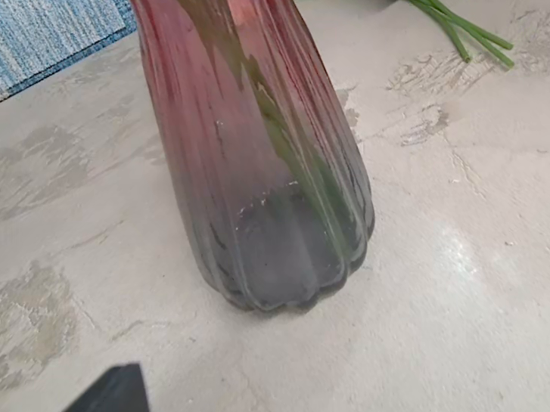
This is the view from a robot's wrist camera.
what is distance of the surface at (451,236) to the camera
29.0 cm
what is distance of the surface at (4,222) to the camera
40.8 cm
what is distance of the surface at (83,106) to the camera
48.3 cm
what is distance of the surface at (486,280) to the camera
26.8 cm
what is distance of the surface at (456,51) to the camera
39.6 cm
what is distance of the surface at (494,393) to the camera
23.5 cm
